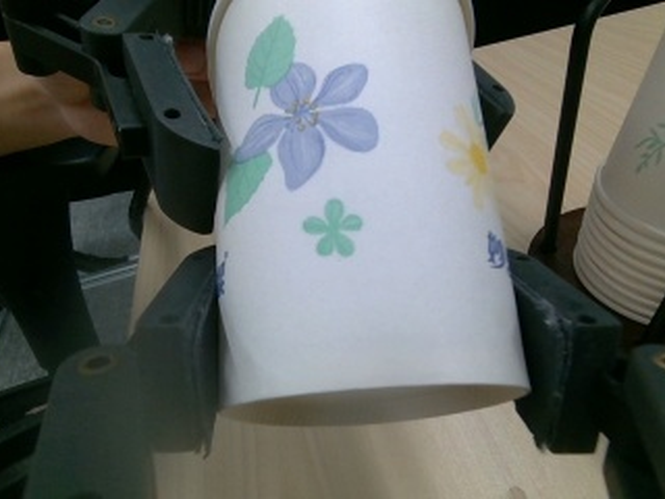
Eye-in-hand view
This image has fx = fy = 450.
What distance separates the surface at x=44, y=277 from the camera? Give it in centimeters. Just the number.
38.2
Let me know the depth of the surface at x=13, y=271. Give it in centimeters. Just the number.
36.5
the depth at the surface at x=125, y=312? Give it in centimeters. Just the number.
119.1
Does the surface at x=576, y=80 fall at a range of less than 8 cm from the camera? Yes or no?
no
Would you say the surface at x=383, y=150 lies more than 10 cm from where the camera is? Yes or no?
no
